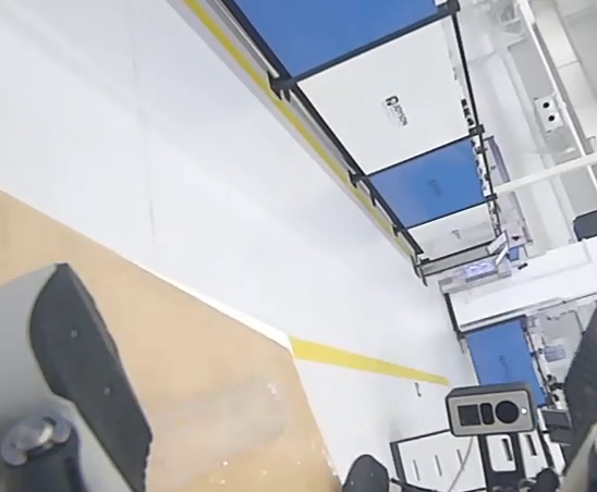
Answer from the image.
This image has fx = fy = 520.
By my estimate, pixel (145, 121) is 1.79 metres from the camera.
Along the camera's viewing axis, pixel (596, 164) is 5.59 metres out.
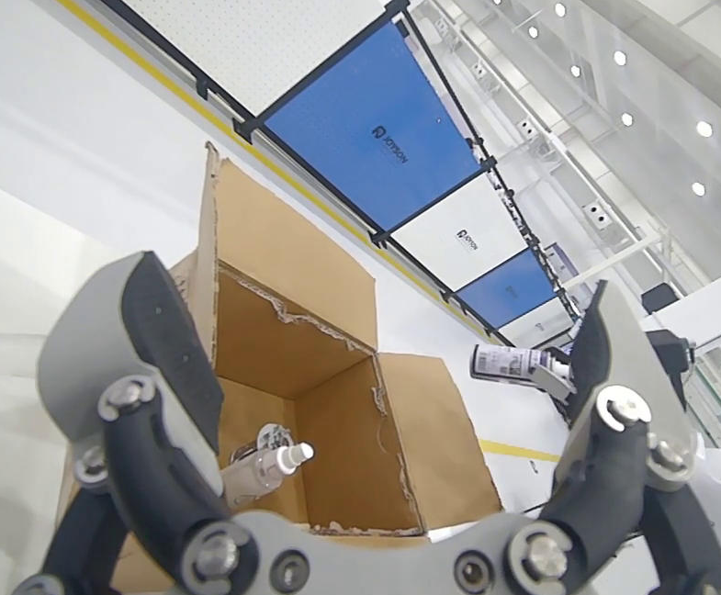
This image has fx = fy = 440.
By my estimate, pixel (97, 381) is 0.09 metres from the camera.
Along the camera's viewing axis, pixel (387, 299) is 3.08 metres out.
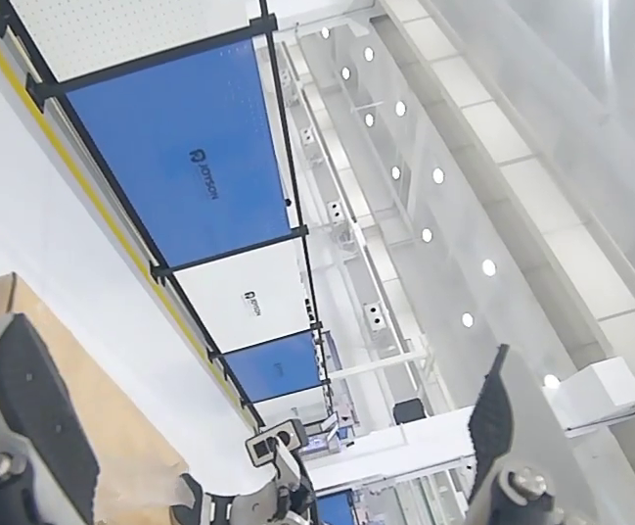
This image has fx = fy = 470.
By my estimate, pixel (122, 146) is 2.46 metres from the camera.
Along the camera's viewing axis, pixel (431, 96) is 6.36 metres out.
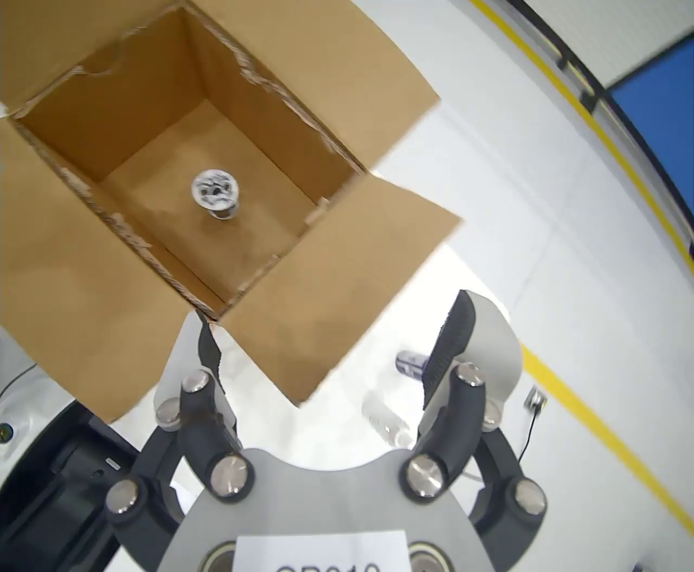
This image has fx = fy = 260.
By my estimate, pixel (598, 242) is 1.44 metres from the camera.
Along the camera's viewing axis, pixel (160, 178) is 0.38 metres out.
